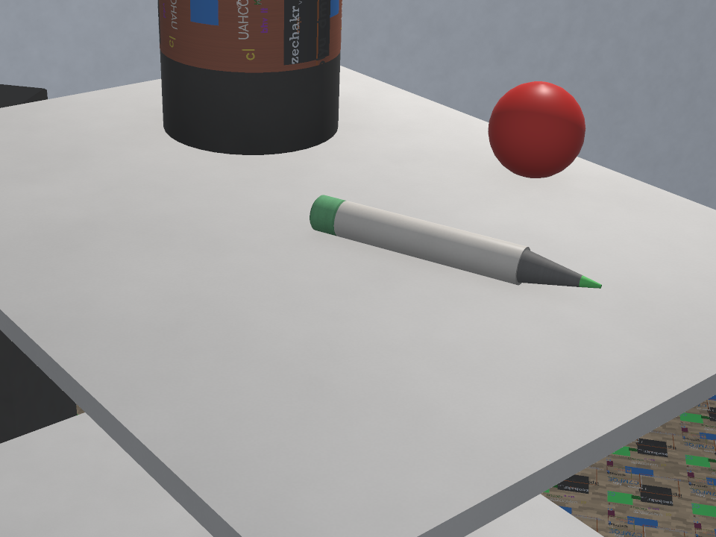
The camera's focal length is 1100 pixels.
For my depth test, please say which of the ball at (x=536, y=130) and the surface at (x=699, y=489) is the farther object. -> The surface at (x=699, y=489)
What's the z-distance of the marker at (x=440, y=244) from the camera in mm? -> About 411mm
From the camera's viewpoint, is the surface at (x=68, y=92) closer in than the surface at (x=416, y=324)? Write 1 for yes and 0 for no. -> 0
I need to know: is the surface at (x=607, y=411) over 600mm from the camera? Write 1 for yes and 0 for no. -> 0
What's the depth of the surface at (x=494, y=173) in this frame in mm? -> About 507mm
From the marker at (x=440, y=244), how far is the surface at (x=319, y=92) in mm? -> About 141mm
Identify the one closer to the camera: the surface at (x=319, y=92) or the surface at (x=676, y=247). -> The surface at (x=676, y=247)
